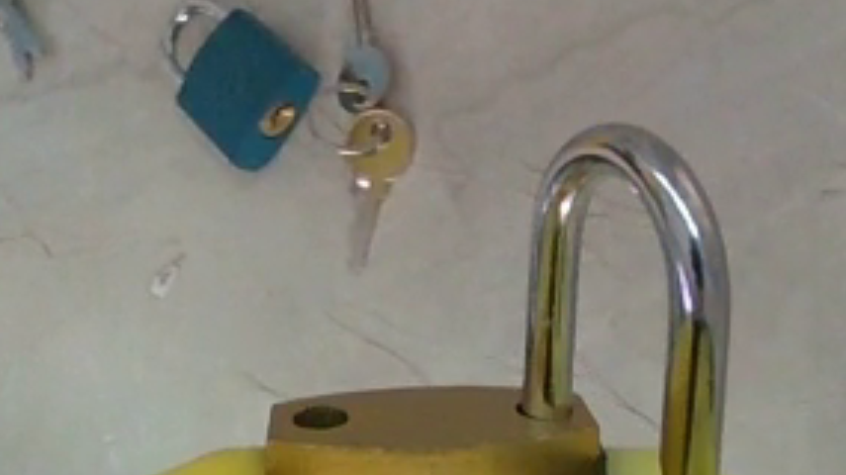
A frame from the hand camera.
1. Does the left half of the photo contain more or less of the teal padlock than the right half?
(A) less (B) more
(B)
2. Which way, left or right, is the wrong direction to pan the camera to centre the teal padlock?
(A) left (B) right
(B)
